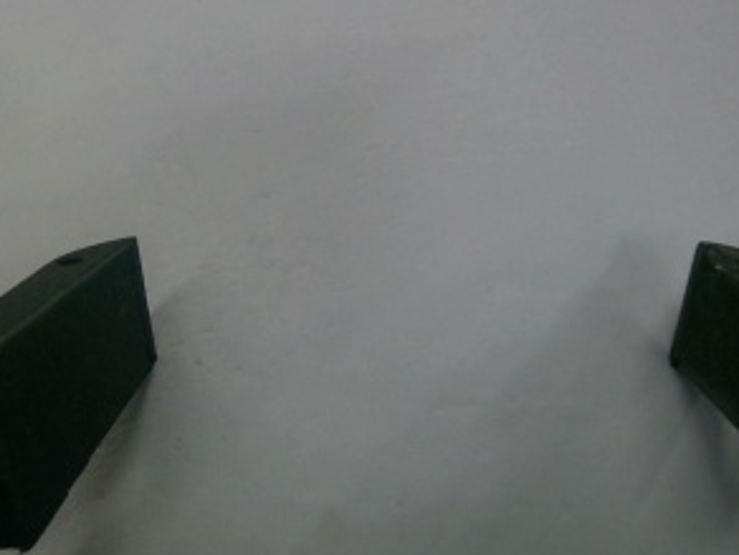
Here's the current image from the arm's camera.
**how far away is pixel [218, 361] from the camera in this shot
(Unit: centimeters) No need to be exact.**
I'd estimate 10 cm.

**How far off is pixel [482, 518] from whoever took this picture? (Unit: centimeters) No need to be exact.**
It's 9 cm away.

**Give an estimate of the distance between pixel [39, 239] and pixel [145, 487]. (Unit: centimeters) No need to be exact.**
Estimated: 5 cm.

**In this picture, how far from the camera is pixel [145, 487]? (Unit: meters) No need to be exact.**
The depth is 0.09 m.

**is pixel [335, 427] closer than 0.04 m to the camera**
Nope.

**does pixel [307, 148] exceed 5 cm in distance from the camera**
Yep.

